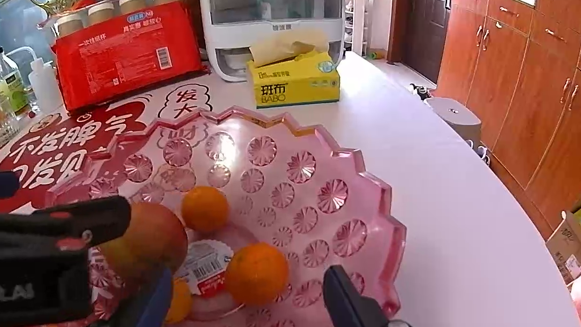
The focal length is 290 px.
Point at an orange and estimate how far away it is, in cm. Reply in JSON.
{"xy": [258, 270], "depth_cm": 18.3}
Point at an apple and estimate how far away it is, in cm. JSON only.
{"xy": [155, 239], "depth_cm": 18.7}
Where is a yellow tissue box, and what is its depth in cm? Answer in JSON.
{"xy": [305, 78], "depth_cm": 39.3}
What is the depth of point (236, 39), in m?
0.43
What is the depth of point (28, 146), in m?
0.43
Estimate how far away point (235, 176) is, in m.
0.28
